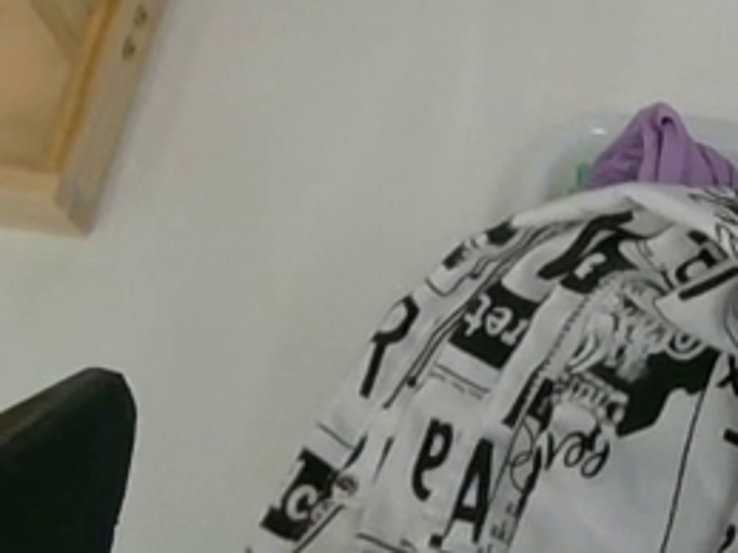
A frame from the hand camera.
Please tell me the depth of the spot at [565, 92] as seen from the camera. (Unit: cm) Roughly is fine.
64
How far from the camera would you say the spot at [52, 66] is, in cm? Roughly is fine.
69
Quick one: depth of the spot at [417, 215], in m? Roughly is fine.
0.62
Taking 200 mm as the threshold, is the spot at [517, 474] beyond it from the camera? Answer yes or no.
yes
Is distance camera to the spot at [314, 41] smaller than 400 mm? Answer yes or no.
no
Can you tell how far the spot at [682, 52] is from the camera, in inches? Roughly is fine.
25
